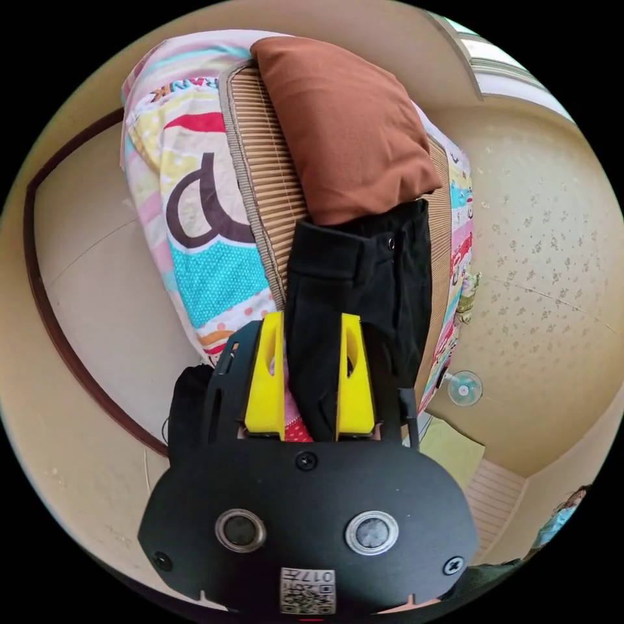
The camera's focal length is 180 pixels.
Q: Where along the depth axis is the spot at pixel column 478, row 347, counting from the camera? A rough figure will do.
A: around 1.3 meters
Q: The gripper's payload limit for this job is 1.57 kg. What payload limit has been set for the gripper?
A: The gripper's payload limit is 1.57 kg.
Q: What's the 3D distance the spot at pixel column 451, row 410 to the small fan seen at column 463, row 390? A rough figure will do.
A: around 0.8 meters
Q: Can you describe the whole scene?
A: A gripper with yellow fingers is held over a bed covered with a colorful printed sheet and a woven mat. A pair of black trousers and a brown fabric item lie on the mat. The room has pale walls, and a small fan is visible off to the right.
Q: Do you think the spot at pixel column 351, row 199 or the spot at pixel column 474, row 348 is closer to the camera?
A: the spot at pixel column 351, row 199
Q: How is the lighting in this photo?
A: Bright and fairly even
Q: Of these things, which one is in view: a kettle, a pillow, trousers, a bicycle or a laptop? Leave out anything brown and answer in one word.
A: Trousers
